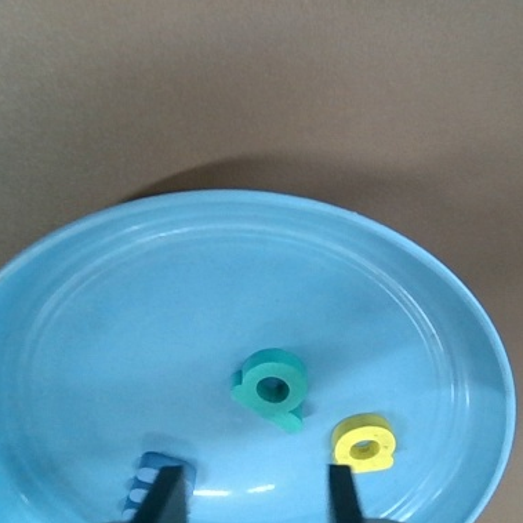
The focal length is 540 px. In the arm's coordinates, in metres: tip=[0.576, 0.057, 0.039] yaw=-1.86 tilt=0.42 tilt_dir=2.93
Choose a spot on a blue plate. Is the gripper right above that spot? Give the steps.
Blue plate: at (94, 358)
Where the gripper would land: (257, 414)
Offset right in the image ≈ -0.056 m
Offset up in the image ≈ 0.026 m
Image right, in the arm's axes = (cos(yaw), sin(yaw)) = (cos(-1.86), sin(-1.86)) = (-0.285, -0.958)
Image up, in the arm's axes = (-sin(yaw), cos(yaw)) = (0.958, -0.285)
Move = offset right * image right + offset up * image up = -0.056 * (-0.285, -0.958) + 0.026 * (0.958, -0.285) = (0.041, 0.046) m
New position = tip + move = (0.576, 0.057) + (0.041, 0.046) = (0.617, 0.103) m
Length of the move = sqrt(0.041^2 + 0.046^2) = 0.062 m
Lined up (within 0.02 m)? 0.062 >= 0.02, so no
